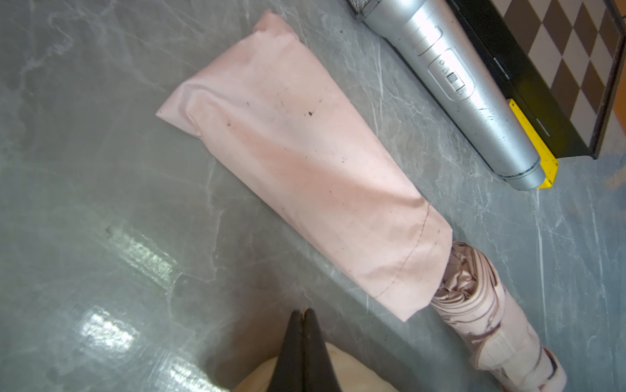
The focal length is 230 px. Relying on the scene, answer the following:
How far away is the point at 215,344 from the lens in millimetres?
125

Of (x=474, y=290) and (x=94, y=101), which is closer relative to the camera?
(x=94, y=101)

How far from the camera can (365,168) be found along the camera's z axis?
0.147 metres

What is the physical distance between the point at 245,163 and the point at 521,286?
28.8 centimetres

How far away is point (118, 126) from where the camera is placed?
11.1 centimetres

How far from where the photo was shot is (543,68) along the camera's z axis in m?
0.189

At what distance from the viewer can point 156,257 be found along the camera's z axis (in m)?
0.116

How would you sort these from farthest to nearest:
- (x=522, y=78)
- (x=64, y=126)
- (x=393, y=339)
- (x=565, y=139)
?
(x=565, y=139)
(x=522, y=78)
(x=393, y=339)
(x=64, y=126)

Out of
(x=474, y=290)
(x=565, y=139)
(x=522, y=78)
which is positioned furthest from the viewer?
(x=565, y=139)

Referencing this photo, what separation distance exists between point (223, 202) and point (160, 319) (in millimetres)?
65

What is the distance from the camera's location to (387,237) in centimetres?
13.9

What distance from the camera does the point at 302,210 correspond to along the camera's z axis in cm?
12.3

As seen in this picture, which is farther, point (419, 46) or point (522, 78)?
point (522, 78)

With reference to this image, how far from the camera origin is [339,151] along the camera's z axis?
138mm

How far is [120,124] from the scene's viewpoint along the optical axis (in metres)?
0.111

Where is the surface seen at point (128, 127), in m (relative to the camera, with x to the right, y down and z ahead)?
(-0.095, -0.033, 0.112)

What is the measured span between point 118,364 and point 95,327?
0.021 metres

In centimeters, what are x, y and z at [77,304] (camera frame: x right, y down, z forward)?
(-11.2, 4.8, 10.3)

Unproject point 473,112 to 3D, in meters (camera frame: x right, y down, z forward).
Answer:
(0.121, -0.059, 0.174)

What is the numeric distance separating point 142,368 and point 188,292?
0.128 feet

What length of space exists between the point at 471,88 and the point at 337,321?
0.179 metres

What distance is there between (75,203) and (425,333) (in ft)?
0.788
